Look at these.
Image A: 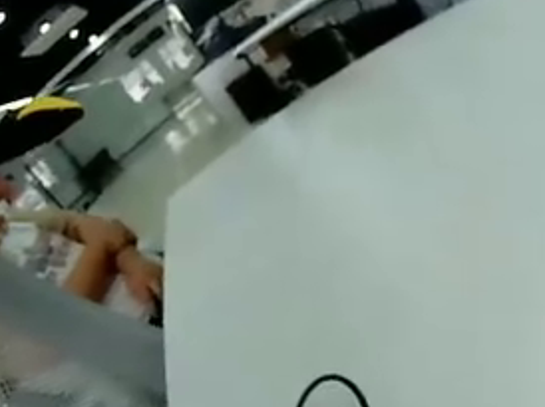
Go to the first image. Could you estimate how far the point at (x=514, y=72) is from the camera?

about 28.0 cm

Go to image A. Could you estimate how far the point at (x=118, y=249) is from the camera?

about 82.5 cm

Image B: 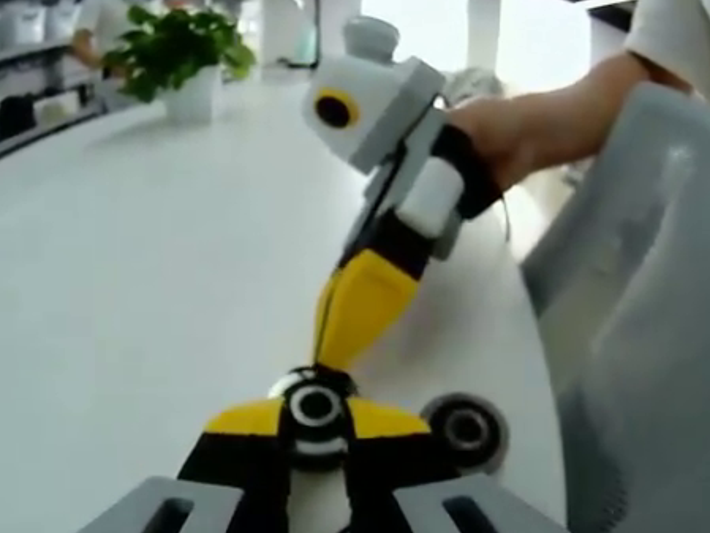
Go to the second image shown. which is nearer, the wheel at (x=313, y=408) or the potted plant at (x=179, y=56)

the wheel

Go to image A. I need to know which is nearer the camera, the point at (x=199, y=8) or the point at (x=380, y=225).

the point at (x=380, y=225)

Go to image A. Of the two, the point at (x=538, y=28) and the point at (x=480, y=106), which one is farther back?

the point at (x=538, y=28)

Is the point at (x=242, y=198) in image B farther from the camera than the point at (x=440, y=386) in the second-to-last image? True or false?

true

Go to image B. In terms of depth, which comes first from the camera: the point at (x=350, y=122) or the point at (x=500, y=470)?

the point at (x=500, y=470)

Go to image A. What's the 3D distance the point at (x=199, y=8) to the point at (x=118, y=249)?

about 305.6 cm

